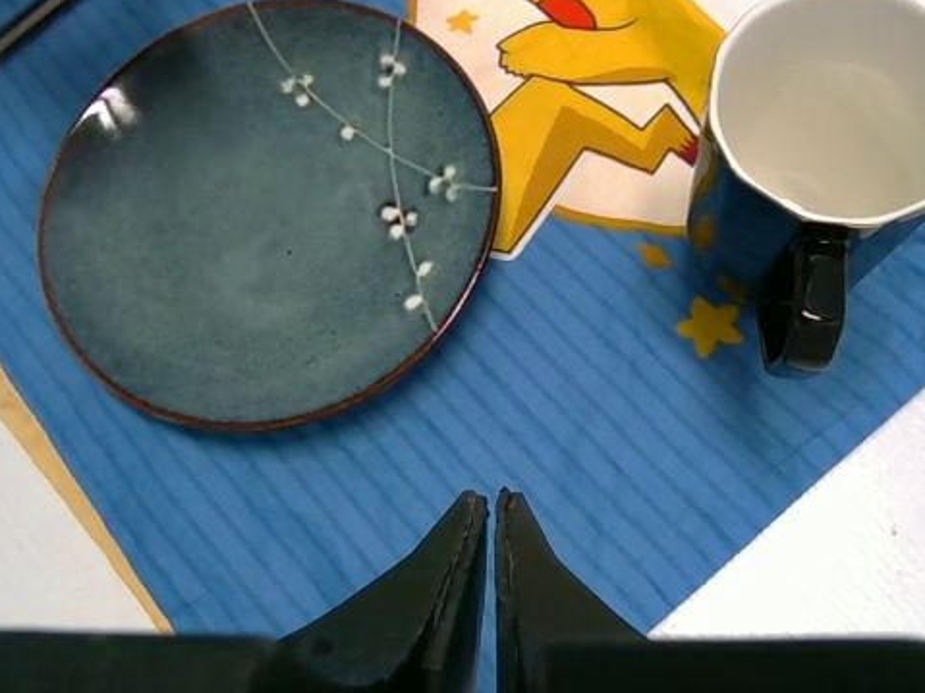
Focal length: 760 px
(1) I'm about to grab the mug. How wide is it? Roughly is fine. Answer in a sentence.
Solution: Edge to edge, the mug spans 7 centimeters.
(2) the mug vs the plate, which is further away
Answer in a sentence.
Solution: In this photo, of the mug and the plate, the more distant one is the plate.
(3) How wide is the plate, so I know how far to open the claw? Roughly is fine. Answer in a sentence.
Solution: Side to side, the width of the plate is about 21 centimeters.
